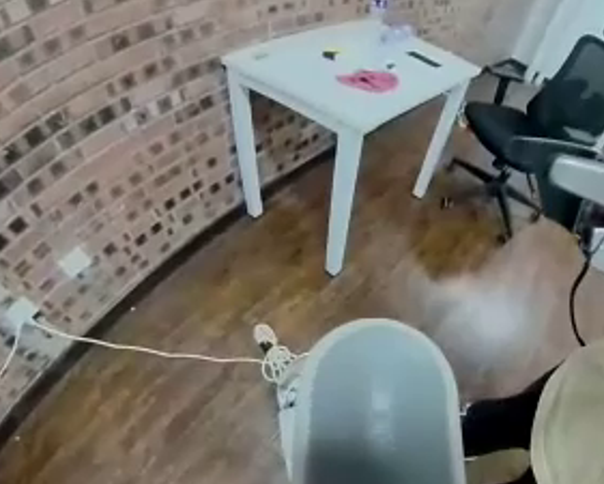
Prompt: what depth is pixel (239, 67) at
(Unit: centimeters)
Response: 107.3 cm

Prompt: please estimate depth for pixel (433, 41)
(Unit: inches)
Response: 78.9 in

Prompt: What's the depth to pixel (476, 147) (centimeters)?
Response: 221.3 cm

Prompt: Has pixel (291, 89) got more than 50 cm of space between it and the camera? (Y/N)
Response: Y

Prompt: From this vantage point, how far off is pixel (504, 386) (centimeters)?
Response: 110.7 cm

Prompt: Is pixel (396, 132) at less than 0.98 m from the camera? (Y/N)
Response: N

